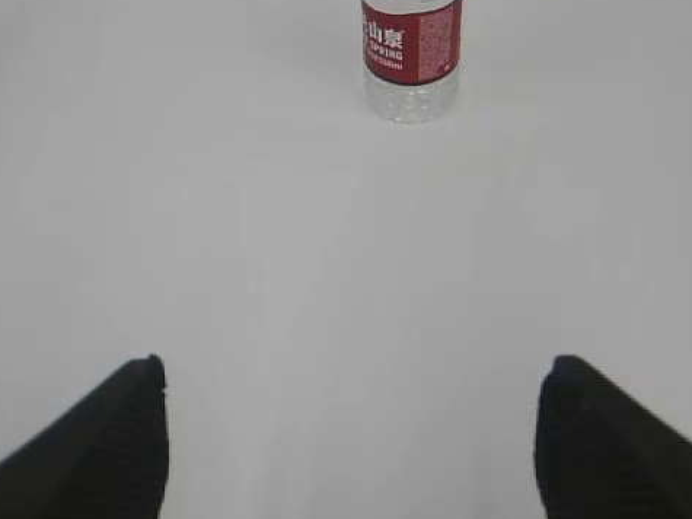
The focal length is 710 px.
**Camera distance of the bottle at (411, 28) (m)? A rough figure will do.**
0.41

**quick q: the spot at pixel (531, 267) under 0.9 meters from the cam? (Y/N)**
Y

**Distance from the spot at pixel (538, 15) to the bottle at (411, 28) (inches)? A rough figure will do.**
7

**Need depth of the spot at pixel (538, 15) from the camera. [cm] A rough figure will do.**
53

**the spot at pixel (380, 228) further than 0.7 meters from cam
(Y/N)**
N

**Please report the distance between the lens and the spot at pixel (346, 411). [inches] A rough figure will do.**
14

